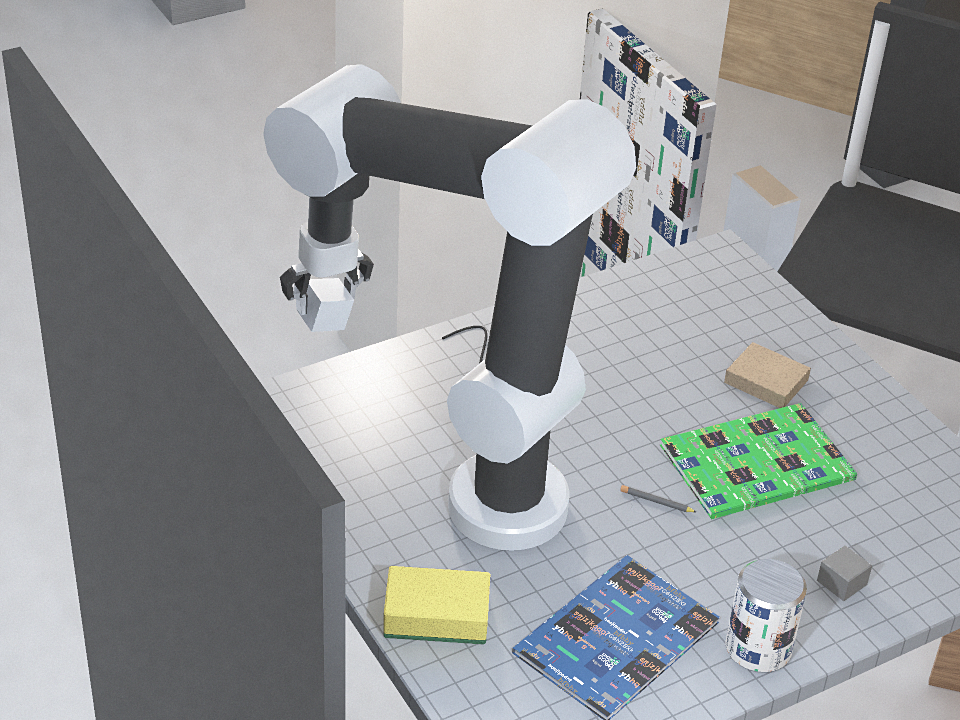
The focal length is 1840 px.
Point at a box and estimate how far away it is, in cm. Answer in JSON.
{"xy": [767, 375], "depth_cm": 237.6}
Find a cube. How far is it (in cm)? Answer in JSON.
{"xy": [327, 305], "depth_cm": 218.9}
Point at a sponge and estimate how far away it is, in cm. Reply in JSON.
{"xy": [436, 605], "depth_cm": 202.5}
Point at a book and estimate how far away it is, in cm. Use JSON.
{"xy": [616, 637], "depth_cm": 204.2}
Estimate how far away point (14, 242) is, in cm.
410.8
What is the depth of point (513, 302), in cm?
194.4
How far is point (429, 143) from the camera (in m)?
1.916
